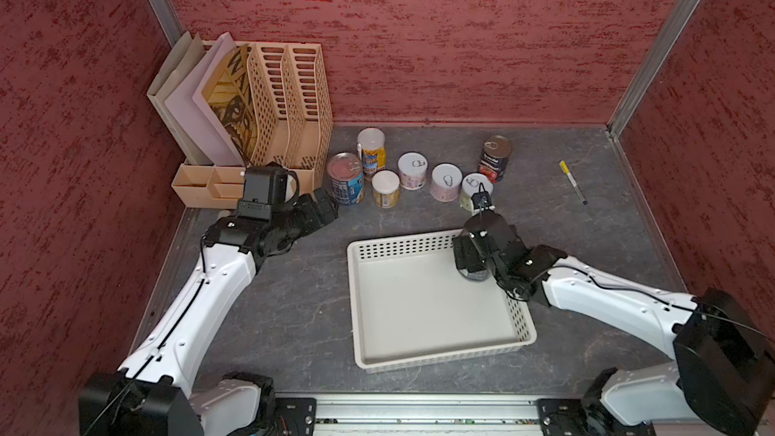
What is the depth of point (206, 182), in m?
0.979
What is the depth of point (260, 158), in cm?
110.0
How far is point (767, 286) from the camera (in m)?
0.761
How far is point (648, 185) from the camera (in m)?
1.120
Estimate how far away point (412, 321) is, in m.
0.868
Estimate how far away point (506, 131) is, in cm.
122.7
